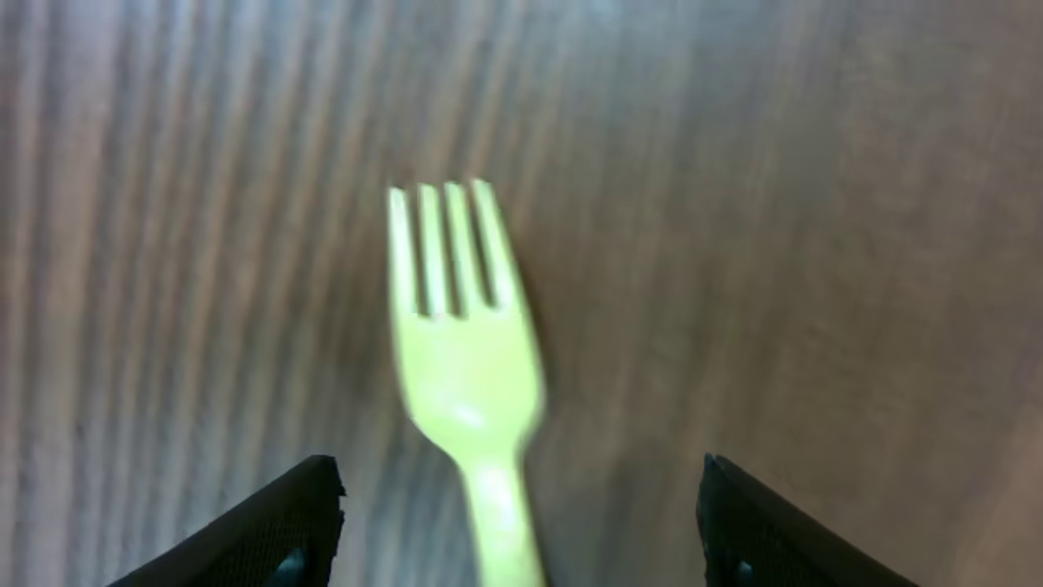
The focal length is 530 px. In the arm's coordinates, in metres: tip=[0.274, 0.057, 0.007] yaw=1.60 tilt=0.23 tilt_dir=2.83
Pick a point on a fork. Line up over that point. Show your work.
Fork: pixel (465, 362)
Spot straight below the gripper: (515, 452)
Offset right in the picture: about -0.009 m
Offset up in the picture: about 0.020 m
Picture right, in the arm's axes = (cos(yaw), sin(yaw)) = (cos(1.60), sin(1.60)) = (-0.029, 1.000)
Picture up, in the arm's axes = (-sin(yaw), cos(yaw)) = (-1.000, -0.029)
Move = offset right * picture right + offset up * picture up = -0.009 * (-0.029, 1.000) + 0.020 * (-1.000, -0.029) = (-0.020, -0.010) m
Goal = tip + move = (0.274, 0.057) + (-0.020, -0.010) = (0.254, 0.047) m
Distance to move = sqrt((-0.020)^2 + (-0.010)^2) = 0.022 m
Lined up already (within 0.02 m)? 0.022 >= 0.02, so no
